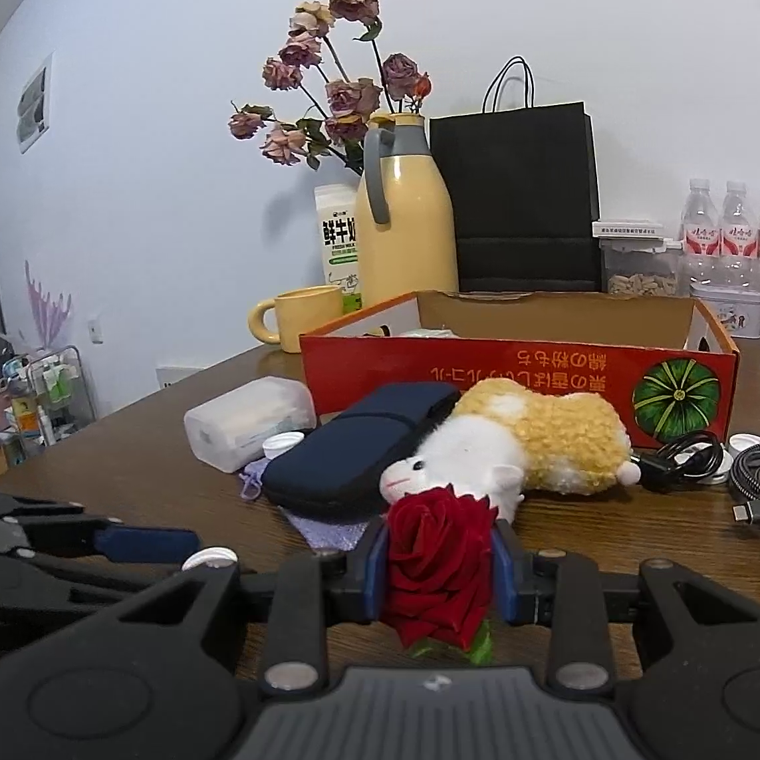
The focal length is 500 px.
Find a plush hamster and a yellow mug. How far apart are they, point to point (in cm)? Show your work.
Plush hamster: pixel (572, 439), depth ≈ 24.7 cm
Yellow mug: pixel (310, 307), depth ≈ 61.7 cm
Gap in the image plane ≈ 28.0 cm
Depth gap = 61.7 - 24.7 = 37.0 cm
Distance = √(gap in the image plane² + depth gap²) = √(28.0² + 37.0²) = 46.4 cm
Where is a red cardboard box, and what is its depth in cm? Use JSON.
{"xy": [661, 358], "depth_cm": 28.6}
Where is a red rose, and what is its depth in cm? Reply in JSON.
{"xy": [439, 532], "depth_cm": 12.4}
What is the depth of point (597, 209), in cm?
66.7
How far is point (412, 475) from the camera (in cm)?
22.2
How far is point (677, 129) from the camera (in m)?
0.616
